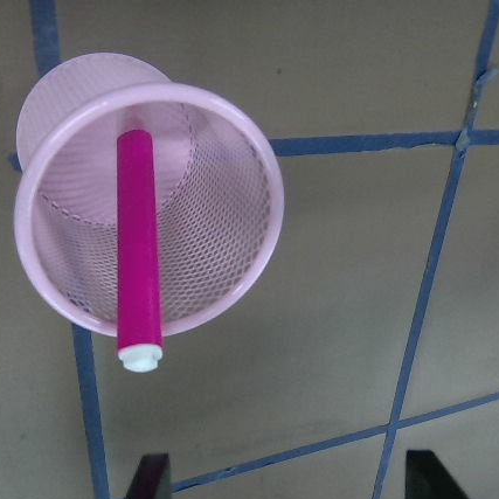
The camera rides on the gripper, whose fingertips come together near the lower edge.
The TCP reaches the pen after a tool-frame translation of 52 mm left, 66 mm up and 42 mm forward.
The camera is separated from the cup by 204 mm.
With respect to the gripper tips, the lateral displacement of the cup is 6 mm left.
